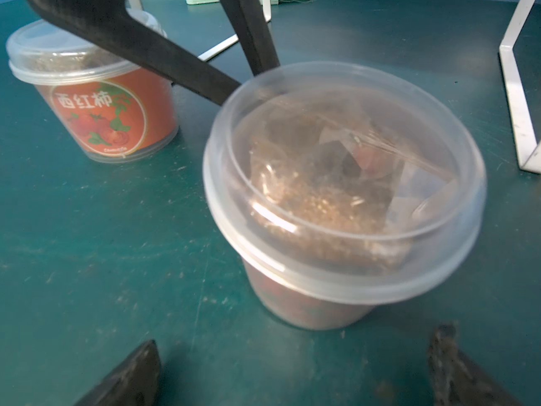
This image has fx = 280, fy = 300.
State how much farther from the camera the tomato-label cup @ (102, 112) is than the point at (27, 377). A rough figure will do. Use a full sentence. The depth gap between the point at (27, 377) and the farther tomato-label cup @ (102, 112) is 0.05m.
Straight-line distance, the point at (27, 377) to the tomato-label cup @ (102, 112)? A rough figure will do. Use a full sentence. The distance separating the point at (27, 377) and the tomato-label cup @ (102, 112) is roughly 0.12m.
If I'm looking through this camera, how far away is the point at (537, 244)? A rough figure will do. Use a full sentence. The distance between the lens and the point at (537, 244) is 0.13m.
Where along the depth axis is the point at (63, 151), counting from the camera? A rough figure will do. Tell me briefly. From the lens, the point at (63, 151) is about 0.21m away.
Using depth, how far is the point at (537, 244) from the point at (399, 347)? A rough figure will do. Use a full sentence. The vector from the point at (537, 244) to the point at (399, 347) has a length of 0.09m.
